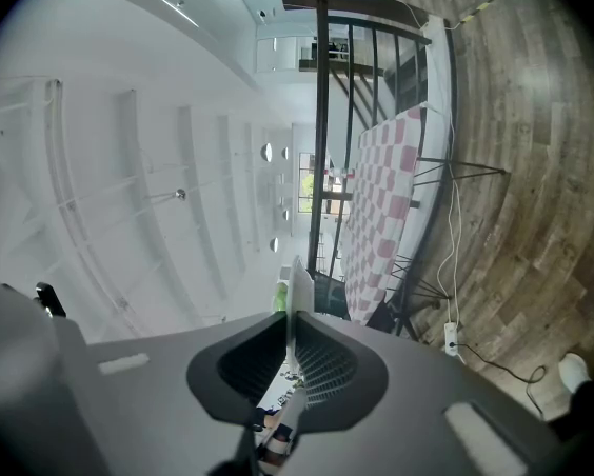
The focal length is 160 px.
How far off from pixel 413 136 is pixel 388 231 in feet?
1.182

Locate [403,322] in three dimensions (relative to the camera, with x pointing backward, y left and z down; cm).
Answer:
(-118.4, -95.8, 75.9)

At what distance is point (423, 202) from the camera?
45.32 inches

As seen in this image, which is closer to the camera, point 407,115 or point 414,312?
point 407,115

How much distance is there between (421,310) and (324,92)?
1894mm

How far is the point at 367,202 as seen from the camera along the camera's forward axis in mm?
835

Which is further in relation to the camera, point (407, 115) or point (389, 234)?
point (389, 234)

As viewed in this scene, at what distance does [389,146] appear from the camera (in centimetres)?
54.9

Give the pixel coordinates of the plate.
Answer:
(294, 286)

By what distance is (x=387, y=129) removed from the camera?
54.9 cm

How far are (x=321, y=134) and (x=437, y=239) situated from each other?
4.073ft

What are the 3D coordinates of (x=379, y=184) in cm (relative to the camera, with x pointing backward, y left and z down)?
(-66.6, -37.7, -24.2)

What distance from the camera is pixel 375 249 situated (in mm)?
694

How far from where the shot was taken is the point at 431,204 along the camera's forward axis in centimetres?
107.4

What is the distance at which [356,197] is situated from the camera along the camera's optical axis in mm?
1046

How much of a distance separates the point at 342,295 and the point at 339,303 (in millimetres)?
102

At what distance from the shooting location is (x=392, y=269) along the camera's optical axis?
67.9 cm

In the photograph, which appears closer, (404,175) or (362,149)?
(404,175)
